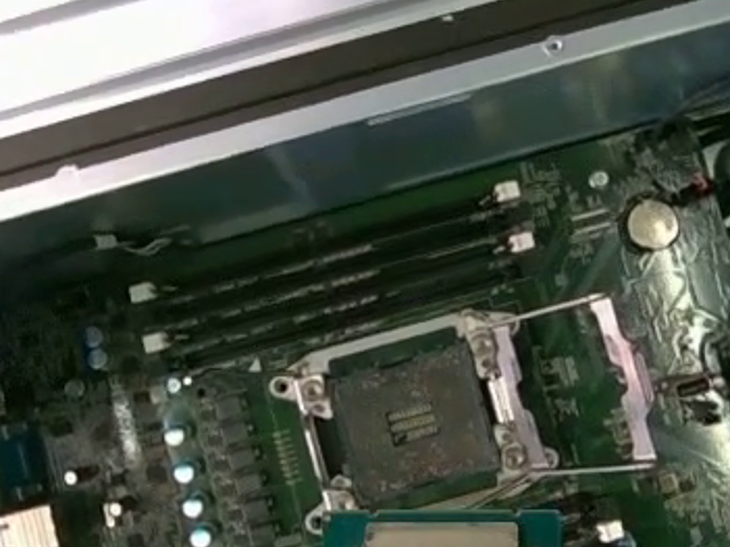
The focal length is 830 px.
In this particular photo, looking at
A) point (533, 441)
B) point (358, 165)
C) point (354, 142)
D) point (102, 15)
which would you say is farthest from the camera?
point (102, 15)

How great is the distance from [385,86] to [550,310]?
6.54 inches

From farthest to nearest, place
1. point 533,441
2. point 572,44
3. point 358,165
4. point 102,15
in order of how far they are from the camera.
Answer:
point 102,15 > point 533,441 > point 358,165 > point 572,44

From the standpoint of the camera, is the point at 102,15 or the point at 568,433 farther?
the point at 102,15

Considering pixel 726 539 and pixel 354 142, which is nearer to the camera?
pixel 354 142

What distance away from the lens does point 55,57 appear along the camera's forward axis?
0.369 m

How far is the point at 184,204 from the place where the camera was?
11.16 inches

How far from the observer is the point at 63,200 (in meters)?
0.190

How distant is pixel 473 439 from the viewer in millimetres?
323

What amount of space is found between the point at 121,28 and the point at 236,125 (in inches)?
8.26

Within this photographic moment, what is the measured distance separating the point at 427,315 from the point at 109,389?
132mm

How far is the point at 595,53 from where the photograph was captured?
0.187 metres

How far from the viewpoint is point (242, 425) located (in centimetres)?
32.6

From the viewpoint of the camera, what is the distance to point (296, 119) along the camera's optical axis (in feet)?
0.618

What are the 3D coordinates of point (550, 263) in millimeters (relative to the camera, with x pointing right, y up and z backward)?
(75, 4, -330)

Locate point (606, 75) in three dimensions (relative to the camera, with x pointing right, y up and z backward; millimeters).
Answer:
(67, 55, -226)

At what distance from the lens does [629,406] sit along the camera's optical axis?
277 mm

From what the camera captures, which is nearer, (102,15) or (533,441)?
(533,441)

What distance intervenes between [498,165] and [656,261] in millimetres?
74

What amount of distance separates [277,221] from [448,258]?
0.232 feet

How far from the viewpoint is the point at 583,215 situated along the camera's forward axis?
332mm

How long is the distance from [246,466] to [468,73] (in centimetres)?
19.9

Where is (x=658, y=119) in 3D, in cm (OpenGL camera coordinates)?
(11.6, 6.1, -32.2)
